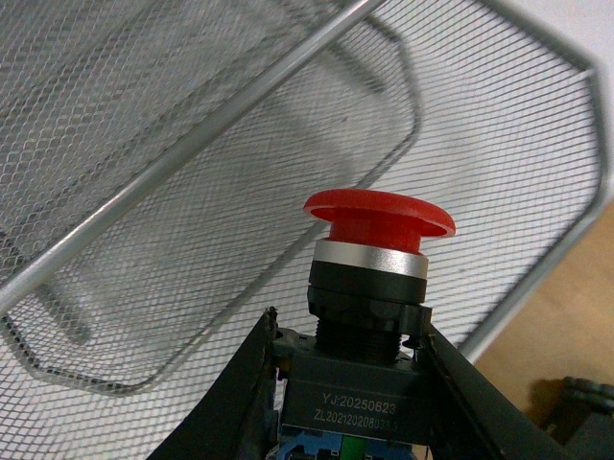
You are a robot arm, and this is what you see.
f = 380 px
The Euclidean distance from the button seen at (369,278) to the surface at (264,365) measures 3 cm.
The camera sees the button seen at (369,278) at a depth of 8 cm.
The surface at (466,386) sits 7 cm from the camera.
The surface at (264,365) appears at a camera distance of 8 cm.
